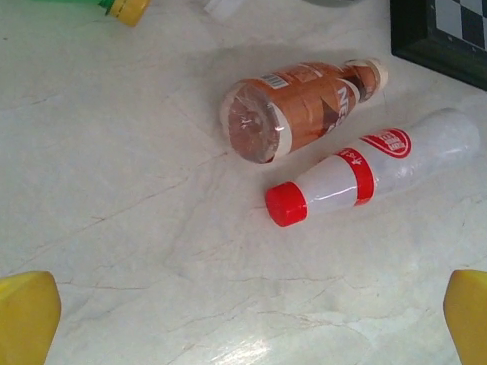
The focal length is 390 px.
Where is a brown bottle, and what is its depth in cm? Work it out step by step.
Location: (299, 108)
Edges: (287, 67), (321, 137)
Size in pixels = sqrt((321 - 287)**2 + (137 - 67)**2) = 78 px
Actual size ~ 5.3 cm
Distance = focal length * actual size / size in pixels = 390 * 5.3 / 78 = 26.5 cm
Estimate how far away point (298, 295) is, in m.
0.298
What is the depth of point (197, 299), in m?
0.259
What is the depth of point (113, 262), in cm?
23.8
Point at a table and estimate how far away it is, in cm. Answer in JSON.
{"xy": [84, 153], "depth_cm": 24.1}
